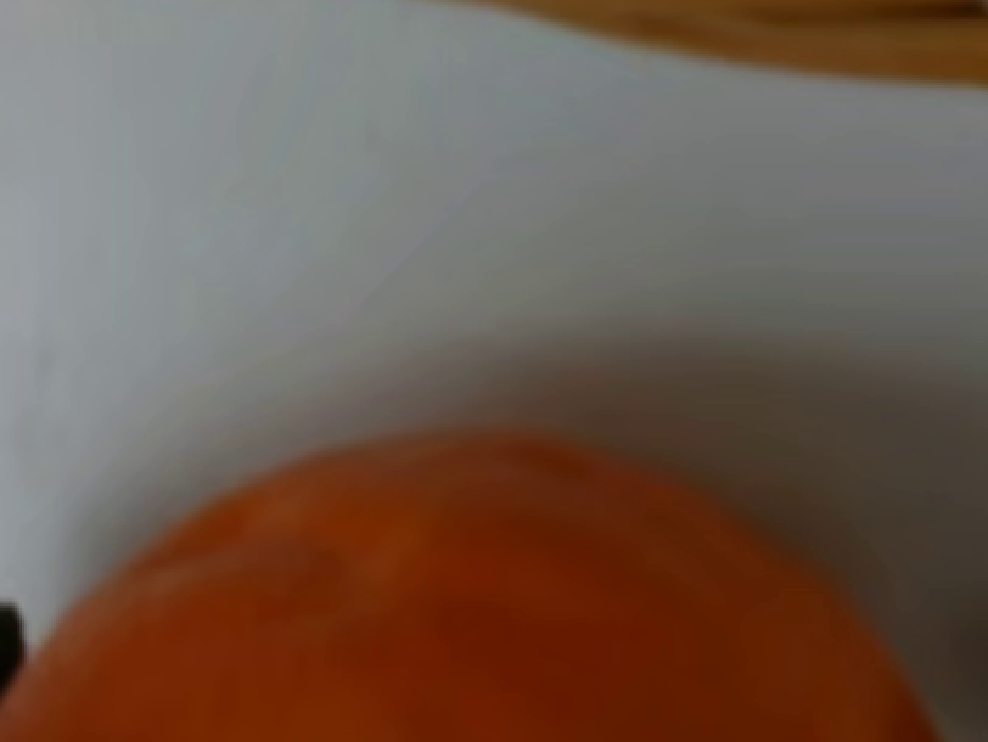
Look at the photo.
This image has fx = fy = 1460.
**In the end effector frame, what up/down move lines me up with the orange at (466,667)?**
1.8 cm up

**For the orange at (466,667), what's the left/right correction for the gripper?**
0.6 cm left

**What is the distance between the camera and the orange at (466,667)?**
~9.1 cm

